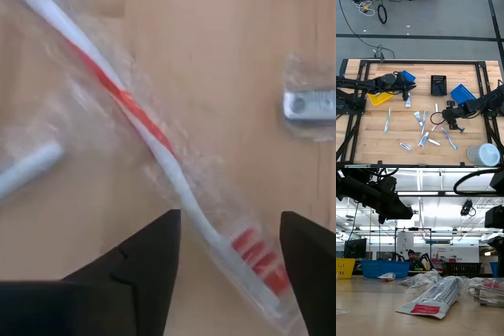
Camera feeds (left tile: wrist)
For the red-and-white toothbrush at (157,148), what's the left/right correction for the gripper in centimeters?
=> 3.1 cm left, roughly.
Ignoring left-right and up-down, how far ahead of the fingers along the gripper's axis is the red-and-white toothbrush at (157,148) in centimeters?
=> About 2.0 cm, forward only.
